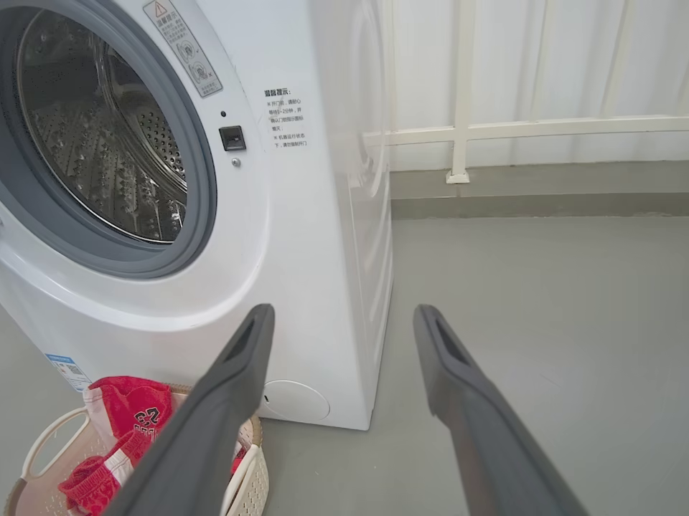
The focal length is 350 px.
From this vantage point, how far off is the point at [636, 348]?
Roughly 64.9 centimeters from the viewpoint.

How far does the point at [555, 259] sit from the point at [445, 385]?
100.1 centimeters or so.

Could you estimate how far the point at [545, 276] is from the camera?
87.4 centimeters.

